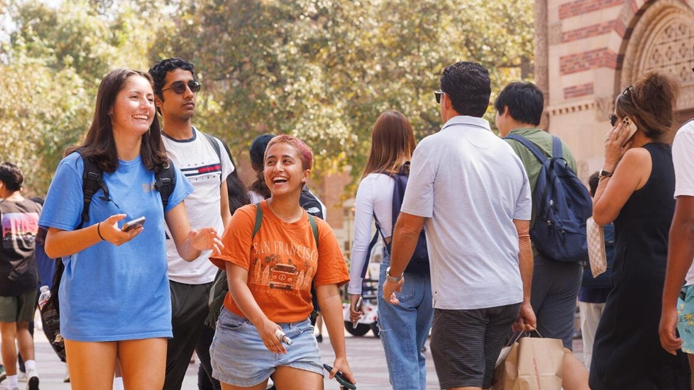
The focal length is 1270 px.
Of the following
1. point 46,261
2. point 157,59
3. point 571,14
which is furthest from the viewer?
point 157,59

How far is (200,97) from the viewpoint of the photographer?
128ft

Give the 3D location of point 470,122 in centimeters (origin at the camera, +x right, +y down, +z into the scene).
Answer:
(61, -36, 626)

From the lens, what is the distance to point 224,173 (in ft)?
21.4

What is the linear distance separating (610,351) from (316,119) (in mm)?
27677

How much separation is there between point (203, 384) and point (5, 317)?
17.5 feet

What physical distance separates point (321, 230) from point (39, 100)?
34596 millimetres

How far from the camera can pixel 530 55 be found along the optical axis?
3610 cm

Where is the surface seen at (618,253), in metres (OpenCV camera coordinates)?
(1.37, 0.30, 6.36)

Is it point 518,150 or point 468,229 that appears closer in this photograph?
point 468,229

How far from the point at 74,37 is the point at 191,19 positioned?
17.1 m

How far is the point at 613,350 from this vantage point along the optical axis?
627cm

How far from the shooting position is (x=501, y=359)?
19.8ft

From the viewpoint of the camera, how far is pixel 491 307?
588 centimetres

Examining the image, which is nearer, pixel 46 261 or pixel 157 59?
pixel 46 261

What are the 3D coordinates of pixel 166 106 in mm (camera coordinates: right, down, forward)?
(-891, -438, 6314)

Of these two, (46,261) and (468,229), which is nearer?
(468,229)

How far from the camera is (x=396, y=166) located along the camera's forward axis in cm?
785

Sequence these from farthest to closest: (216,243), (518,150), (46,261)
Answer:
1. (46,261)
2. (518,150)
3. (216,243)

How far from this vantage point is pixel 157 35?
36.5 metres

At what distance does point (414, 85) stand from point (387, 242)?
2708 centimetres

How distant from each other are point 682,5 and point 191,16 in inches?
733

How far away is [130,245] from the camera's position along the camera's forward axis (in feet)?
16.6
